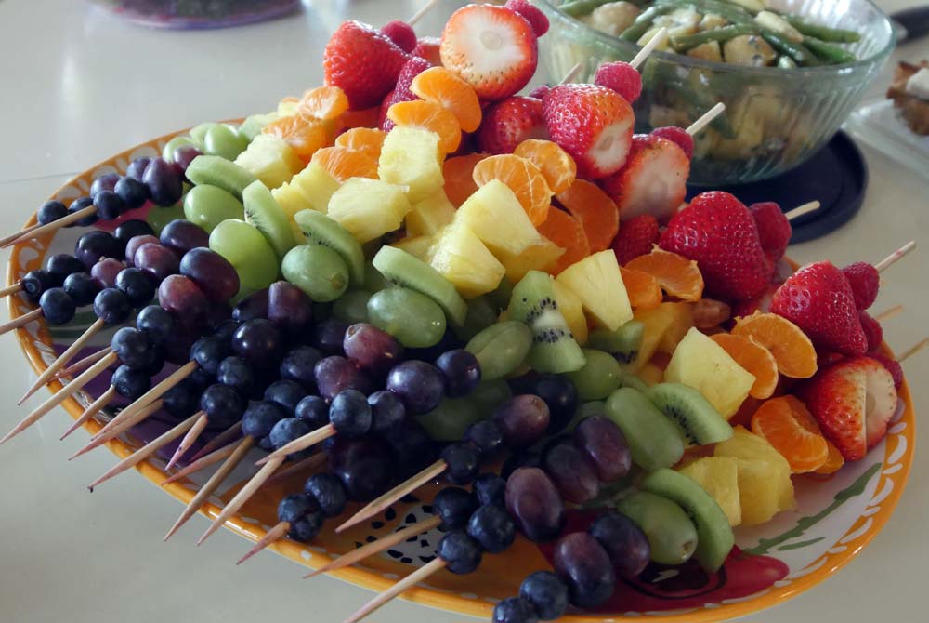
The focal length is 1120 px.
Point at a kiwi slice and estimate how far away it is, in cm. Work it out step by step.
Position in the image: (698, 513)
Edges: (661, 470), (727, 555)
Size in pixels = √((727 - 661)² + (555 - 470)²) = 108 px
Real size ≈ 3.8 cm
Distance from the camera = focal length × real size / size in pixels = 1120 × 3.8 / 108 = 39.4 cm
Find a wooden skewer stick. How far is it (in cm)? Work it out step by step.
Position in the image: (377, 546)
Edges: (304, 576), (440, 519)
Size in pixels = √((440 - 304)² + (576 - 519)²) = 147 px
Real size ≈ 5.0 cm
Distance from the camera = focal length × real size / size in pixels = 1120 × 5.0 / 147 = 38.1 cm
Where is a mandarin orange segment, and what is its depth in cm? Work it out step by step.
Position in the image: (780, 342)
Edges: (739, 318), (816, 369)
Size in pixels = √((816 - 739)² + (369 - 318)²) = 92 px
Real size ≈ 3.9 cm
Distance from the camera = focal length × real size / size in pixels = 1120 × 3.9 / 92 = 47.5 cm
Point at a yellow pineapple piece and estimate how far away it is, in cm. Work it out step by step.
Position in the image: (710, 372)
Edges: (677, 345), (744, 401)
Size in pixels = √((744 - 677)² + (401 - 345)²) = 87 px
Real size ≈ 3.4 cm
Distance from the camera = focal length × real size / size in pixels = 1120 × 3.4 / 87 = 43.8 cm
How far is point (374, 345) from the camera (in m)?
0.409
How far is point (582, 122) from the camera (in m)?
0.482
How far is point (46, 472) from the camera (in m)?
0.453
